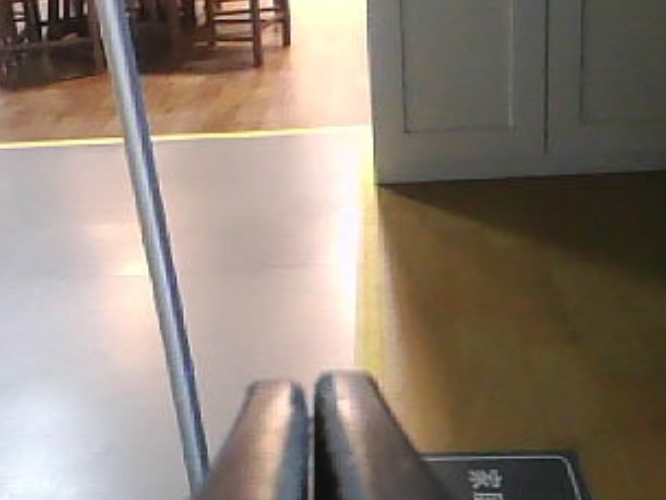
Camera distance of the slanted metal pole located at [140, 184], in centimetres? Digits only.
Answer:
99.3
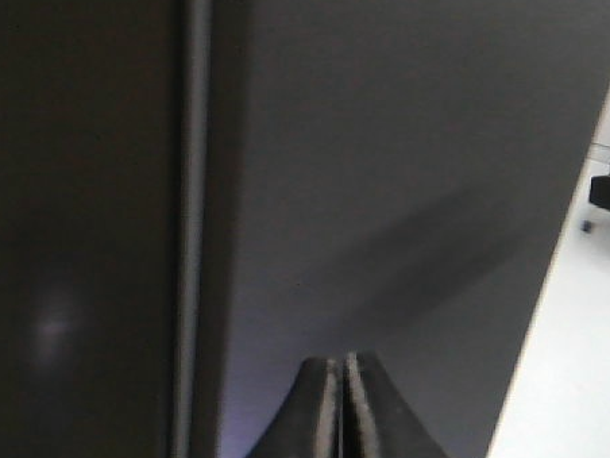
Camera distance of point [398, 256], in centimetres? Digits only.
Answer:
59.3
